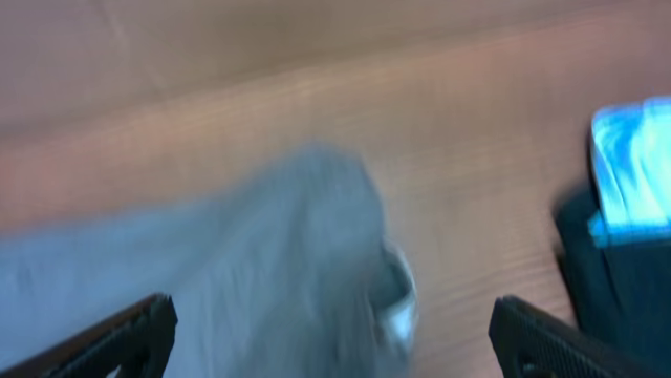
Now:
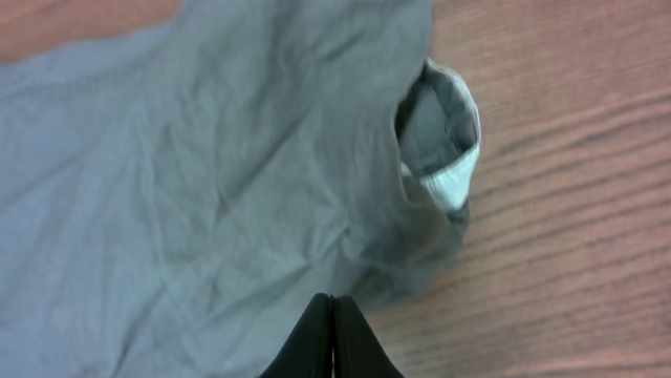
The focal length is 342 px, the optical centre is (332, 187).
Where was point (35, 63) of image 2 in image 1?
[94, 221]
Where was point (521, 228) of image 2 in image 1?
[446, 351]
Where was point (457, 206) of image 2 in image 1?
[402, 337]
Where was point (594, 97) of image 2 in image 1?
[482, 263]
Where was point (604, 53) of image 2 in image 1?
[484, 236]
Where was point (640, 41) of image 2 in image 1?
[501, 231]
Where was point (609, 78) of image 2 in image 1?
[488, 252]
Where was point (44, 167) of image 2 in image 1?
[90, 304]
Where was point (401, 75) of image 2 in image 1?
[366, 247]
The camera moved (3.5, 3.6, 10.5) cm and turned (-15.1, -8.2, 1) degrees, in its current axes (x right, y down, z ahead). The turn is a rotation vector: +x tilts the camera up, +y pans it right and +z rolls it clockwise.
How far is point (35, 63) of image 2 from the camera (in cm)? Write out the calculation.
Same point in image 1: (94, 221)
Lens distortion: small
With the camera's turn undone = (94, 221) rotated by (15.1, 8.2, -1) degrees = (159, 134)
Disparity in x = 159 - 35 = 124 px
Pixels from centre = 159 - 332 = -173 px
Depth = (focal length * move right - pixels from centre * move ahead) / disparity = (342 * 3.5 - (-173) * 10.5) / 124 = (1197 - (-1816.5)) / 124 = 3013.5 / 124 = 24.3 cm
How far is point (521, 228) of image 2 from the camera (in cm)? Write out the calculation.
Same point in image 1: (446, 351)
Lens distortion: small
With the camera's turn undone = (446, 351) rotated by (15.1, 8.2, -1) degrees = (493, 254)
Disparity in x = 493 - 521 = -28 px
Pixels from centre = 493 - 332 = 161 px
Depth = (focal length * move right - pixels from centre * move ahead) / disparity = (342 * 3.5 - 161 * 10.5) / (-28) = (1197 - 1690.5) / (-28) = -493.5 / (-28) = 17.6 cm
